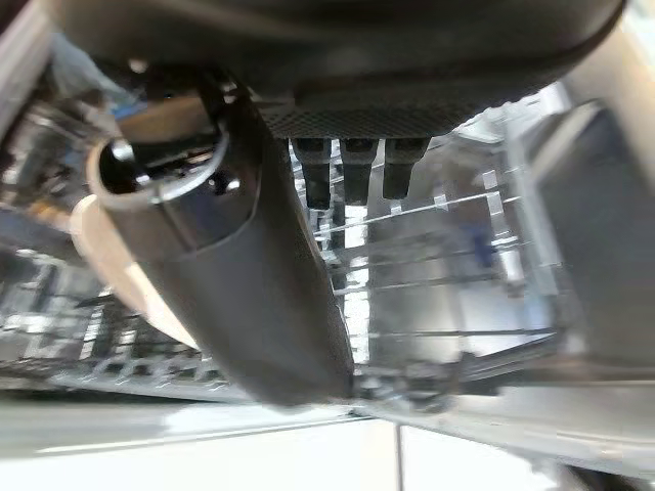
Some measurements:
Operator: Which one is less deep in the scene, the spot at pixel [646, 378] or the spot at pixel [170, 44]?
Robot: spot at pixel [170, 44]
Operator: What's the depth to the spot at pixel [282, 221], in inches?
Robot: 2.4
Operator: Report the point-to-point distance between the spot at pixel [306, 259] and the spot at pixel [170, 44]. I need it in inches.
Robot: 1.7
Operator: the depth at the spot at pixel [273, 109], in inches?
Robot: 2.4
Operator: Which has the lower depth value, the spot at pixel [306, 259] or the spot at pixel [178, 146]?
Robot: spot at pixel [178, 146]
